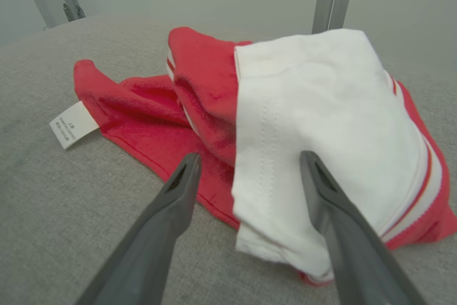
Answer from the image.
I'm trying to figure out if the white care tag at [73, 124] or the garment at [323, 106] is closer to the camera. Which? the garment
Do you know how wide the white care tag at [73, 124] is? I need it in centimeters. about 3.1cm
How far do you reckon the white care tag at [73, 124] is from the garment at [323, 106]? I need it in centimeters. about 18.8cm
